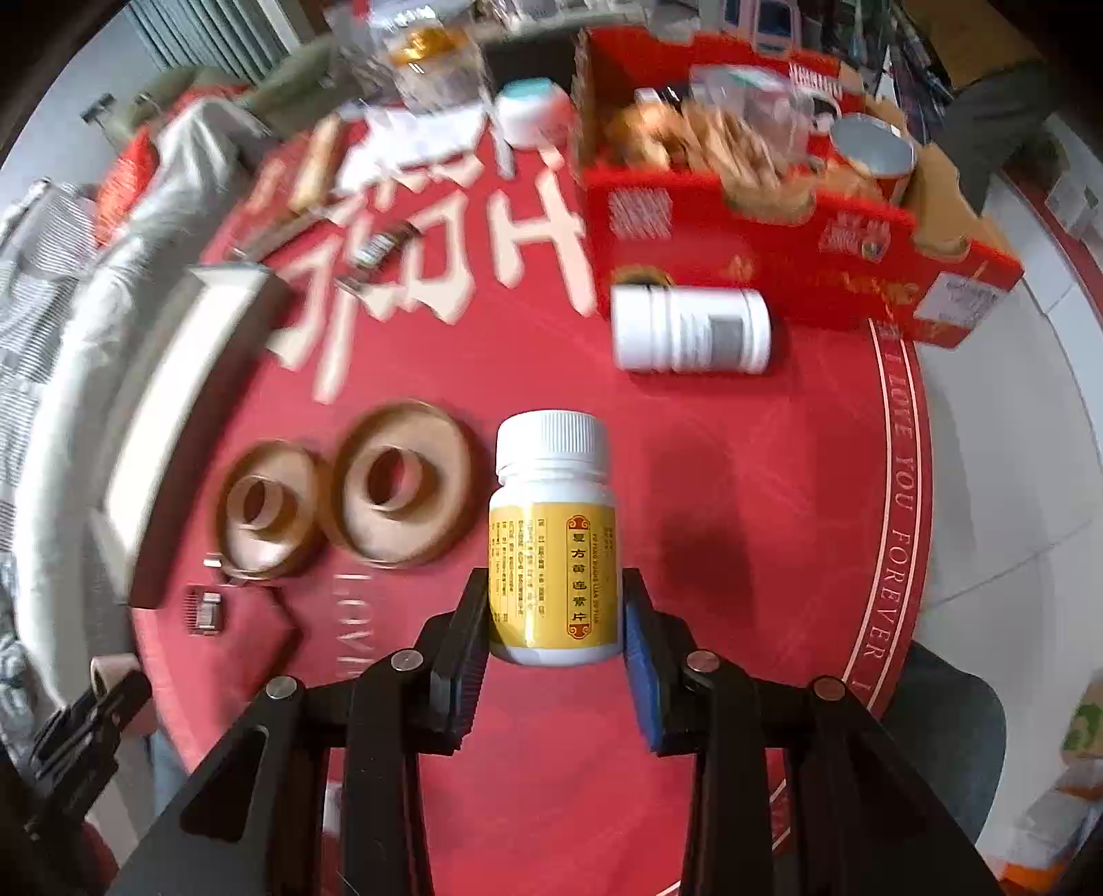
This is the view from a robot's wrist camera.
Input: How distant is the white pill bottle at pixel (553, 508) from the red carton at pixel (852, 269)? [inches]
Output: roughly 7.3 in
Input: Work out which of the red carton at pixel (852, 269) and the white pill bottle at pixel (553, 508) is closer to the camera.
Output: It's the white pill bottle.
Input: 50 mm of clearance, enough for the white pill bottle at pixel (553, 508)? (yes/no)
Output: yes
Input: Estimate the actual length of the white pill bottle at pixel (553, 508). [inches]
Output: close to 2.4 in
